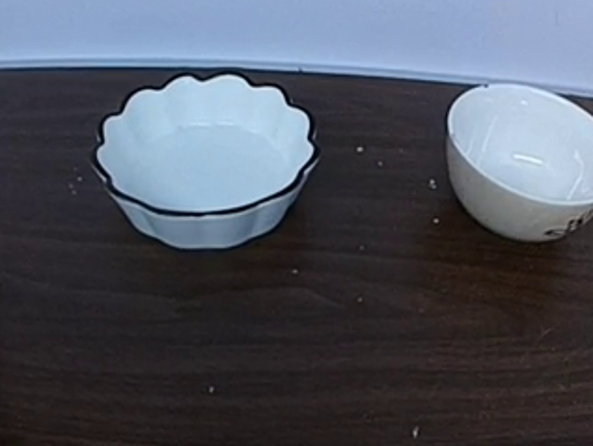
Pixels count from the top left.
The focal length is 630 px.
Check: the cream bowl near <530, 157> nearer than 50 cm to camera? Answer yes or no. yes
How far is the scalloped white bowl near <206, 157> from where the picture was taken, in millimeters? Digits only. 428
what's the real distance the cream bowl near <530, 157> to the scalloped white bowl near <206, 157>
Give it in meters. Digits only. 0.225
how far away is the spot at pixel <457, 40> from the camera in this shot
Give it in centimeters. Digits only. 53.5
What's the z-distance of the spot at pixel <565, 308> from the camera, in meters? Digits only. 0.366
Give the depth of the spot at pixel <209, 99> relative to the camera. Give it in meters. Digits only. 0.437
